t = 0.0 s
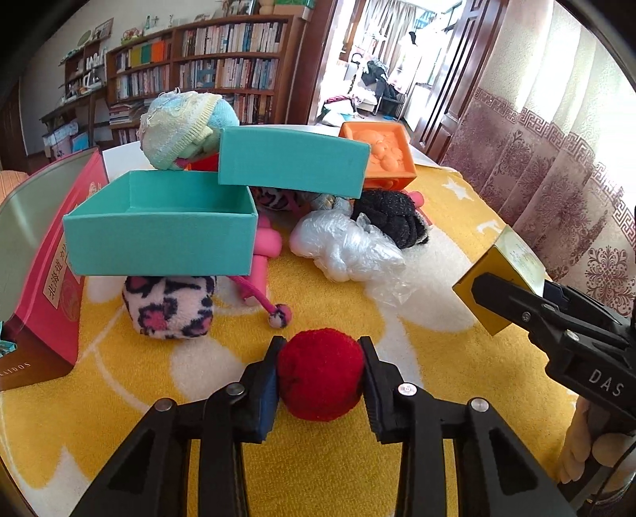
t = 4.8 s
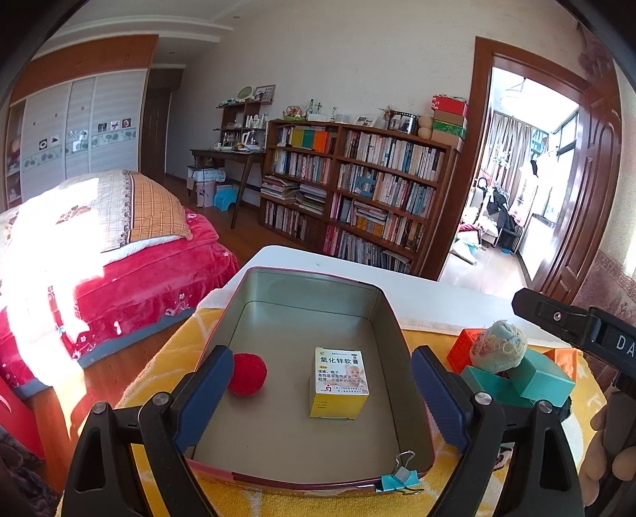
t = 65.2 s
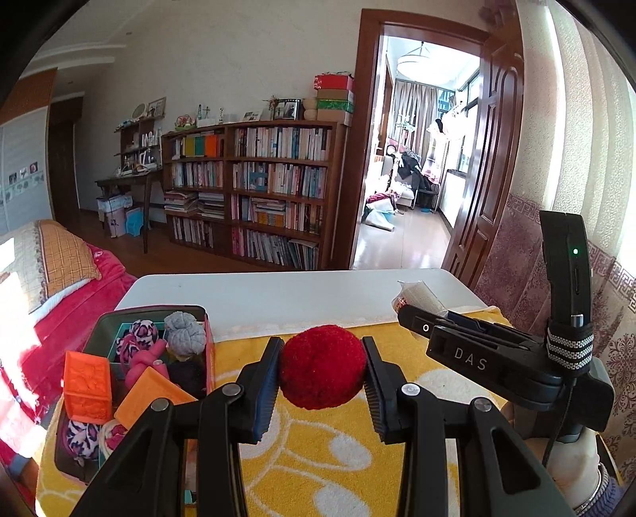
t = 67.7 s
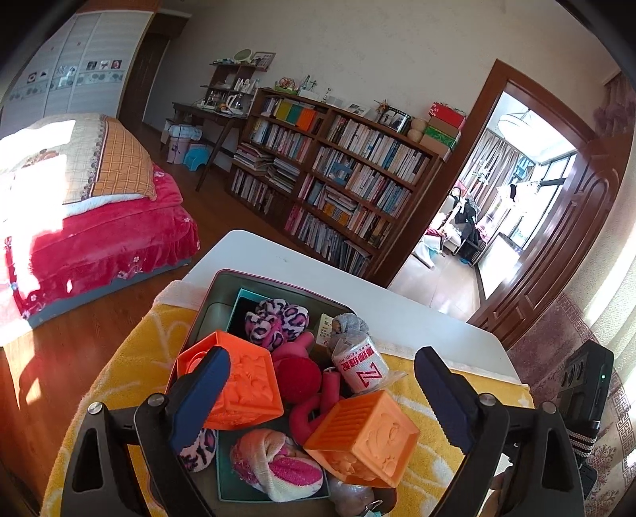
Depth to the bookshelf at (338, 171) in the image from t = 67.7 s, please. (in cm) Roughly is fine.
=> about 163 centimetres
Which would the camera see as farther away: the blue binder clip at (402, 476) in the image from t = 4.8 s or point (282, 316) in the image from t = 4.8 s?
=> point (282, 316) in the image from t = 4.8 s
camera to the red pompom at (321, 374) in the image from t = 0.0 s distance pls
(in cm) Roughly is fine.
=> about 9 centimetres
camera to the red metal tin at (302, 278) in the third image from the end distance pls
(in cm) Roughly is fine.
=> about 32 centimetres
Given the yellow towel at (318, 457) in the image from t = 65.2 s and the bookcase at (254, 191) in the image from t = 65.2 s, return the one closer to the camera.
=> the yellow towel
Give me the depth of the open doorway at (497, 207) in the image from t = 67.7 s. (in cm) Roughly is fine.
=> about 343 centimetres
